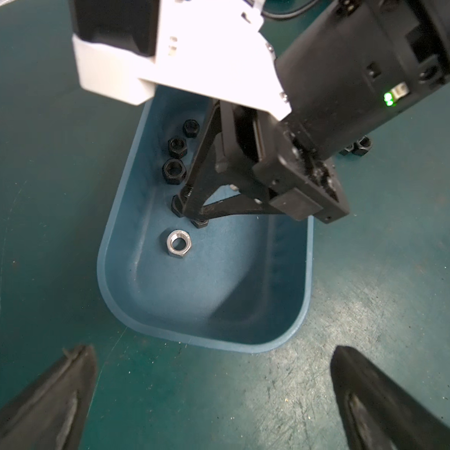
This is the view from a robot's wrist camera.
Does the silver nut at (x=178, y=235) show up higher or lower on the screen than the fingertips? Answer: The silver nut at (x=178, y=235) is higher in the picture.
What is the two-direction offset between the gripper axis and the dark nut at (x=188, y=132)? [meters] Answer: The sideways and vertical offset from the gripper's axis to the dark nut at (x=188, y=132) is 0.028 m left and 0.040 m up.
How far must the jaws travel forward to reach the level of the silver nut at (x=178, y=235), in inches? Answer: Ignoring sideways offset, the silver nut at (x=178, y=235) is ahead of the fingertips along the tool axis by 6.1 in.
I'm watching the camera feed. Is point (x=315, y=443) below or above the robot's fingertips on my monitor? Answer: Point (x=315, y=443) appears below the robot's fingertips in the picture.
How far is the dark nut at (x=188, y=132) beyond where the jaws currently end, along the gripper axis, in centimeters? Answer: Measured along the approach axis, the fingertips are short of the dark nut at (x=188, y=132) by 23.9 cm.
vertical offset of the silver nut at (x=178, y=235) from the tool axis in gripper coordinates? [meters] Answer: The TCP, moving up or down in the gripper's own frame to center on the silver nut at (x=178, y=235), needs to go 0.039 m down.
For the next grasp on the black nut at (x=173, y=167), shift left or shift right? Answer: For alignment with the black nut at (x=173, y=167), the direction of travel is left.
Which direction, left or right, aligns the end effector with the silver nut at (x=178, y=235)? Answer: The side of the gripper that the silver nut at (x=178, y=235) is on is the left.
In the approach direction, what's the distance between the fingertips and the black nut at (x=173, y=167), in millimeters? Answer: Along where the gripper points, the separation between its tips and the black nut at (x=173, y=167) is 207 mm.
